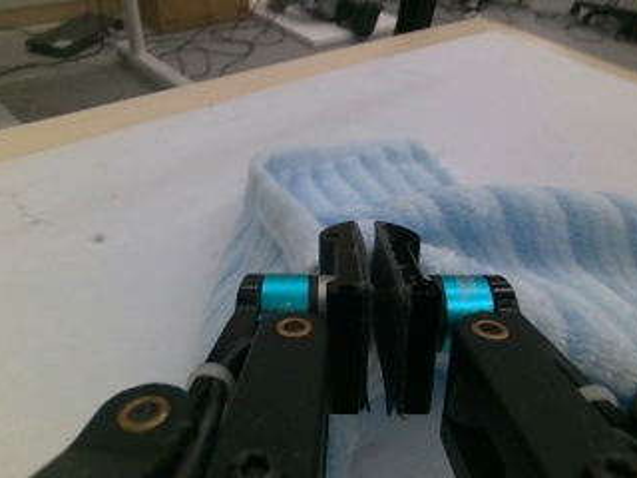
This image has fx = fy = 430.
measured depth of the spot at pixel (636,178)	0.306 m
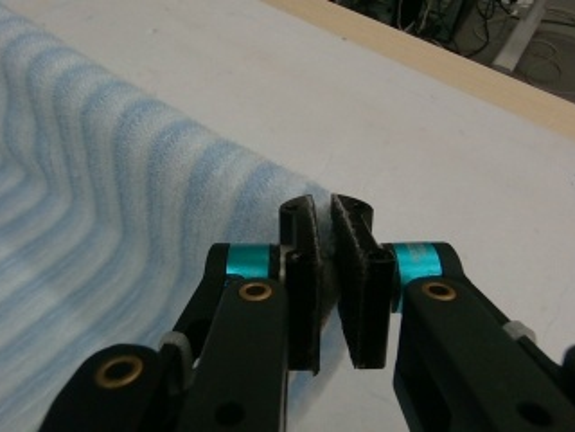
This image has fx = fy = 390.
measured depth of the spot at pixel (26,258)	0.180 m
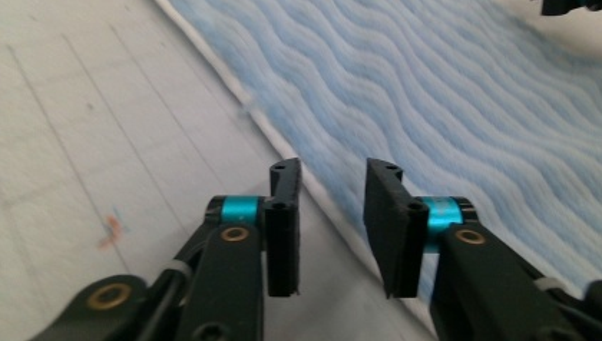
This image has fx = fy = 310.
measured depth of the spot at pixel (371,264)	0.115 m
